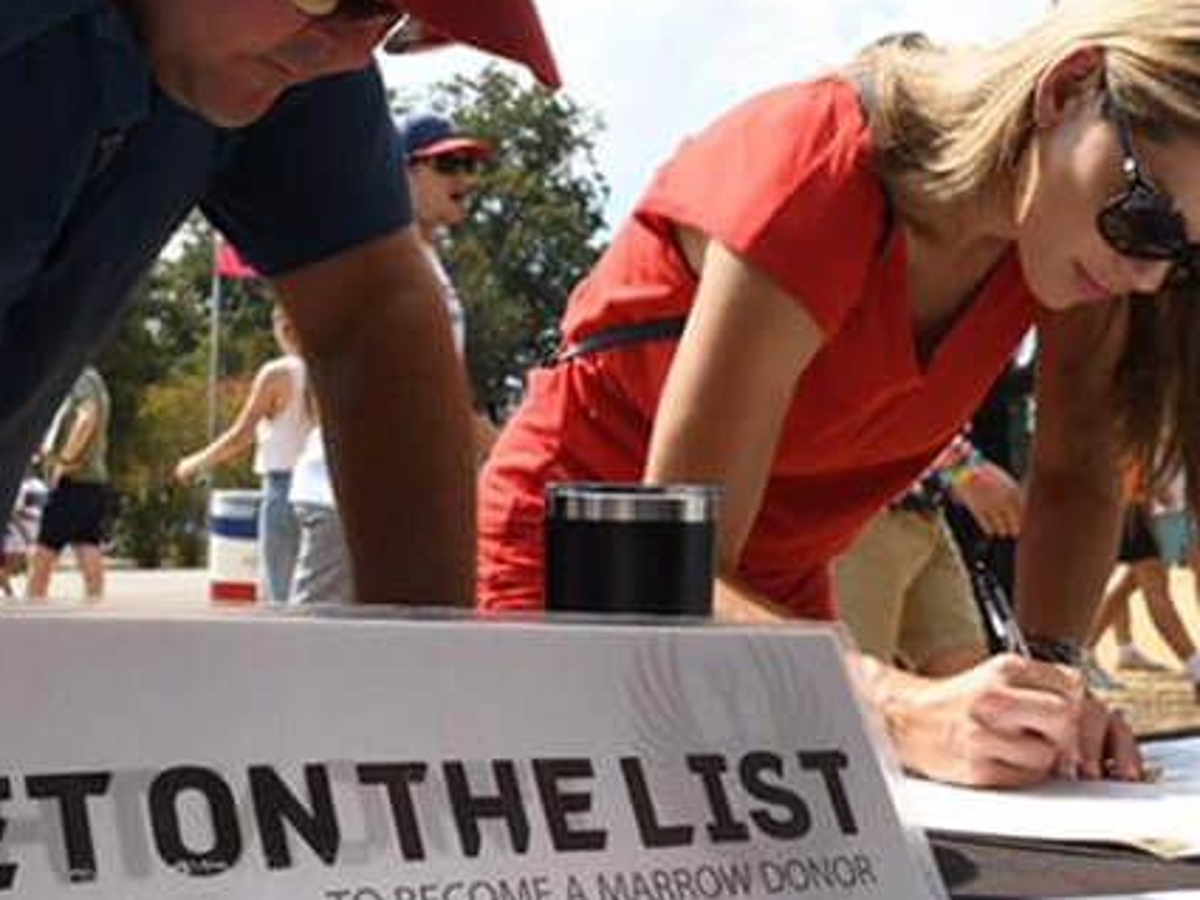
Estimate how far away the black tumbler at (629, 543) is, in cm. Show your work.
Edge pixels: (542, 551), (714, 551)
Actual span ≈ 9.3 cm
Span in pixels = 714 - 542 = 172 px
Focal length ≈ 1960 px
Distance = focal length × actual span / span in pixels = 1960 × 9.3 / 172 = 106.0 cm
